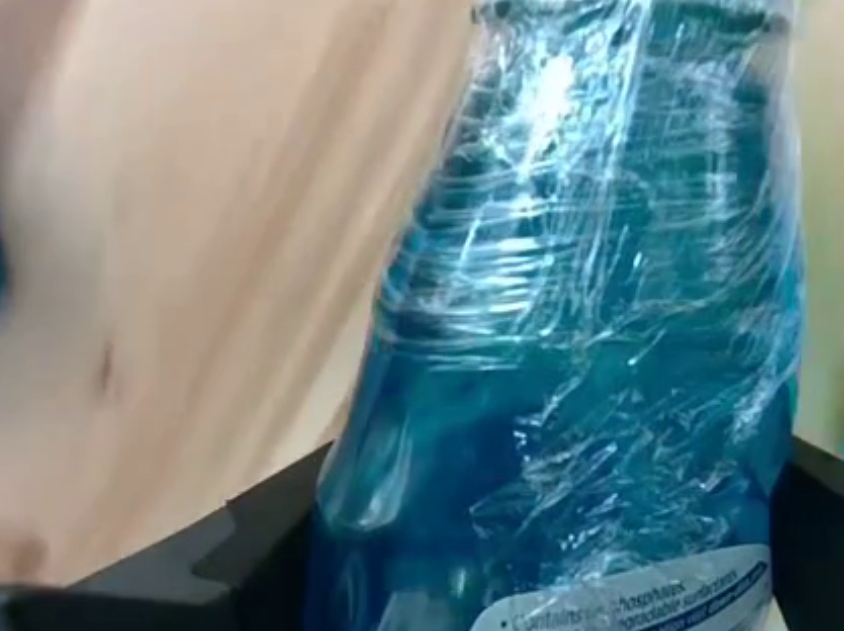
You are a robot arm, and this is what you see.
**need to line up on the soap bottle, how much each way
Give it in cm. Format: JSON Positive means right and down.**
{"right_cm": -0.4, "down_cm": -2.9}

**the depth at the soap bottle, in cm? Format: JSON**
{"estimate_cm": 6.5}

